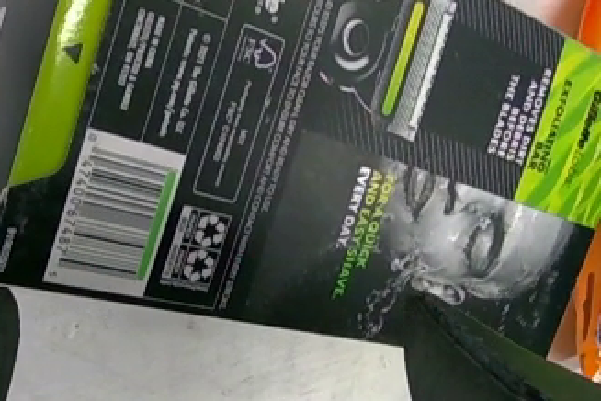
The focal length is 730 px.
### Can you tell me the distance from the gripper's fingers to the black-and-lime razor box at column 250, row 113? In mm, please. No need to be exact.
42 mm.

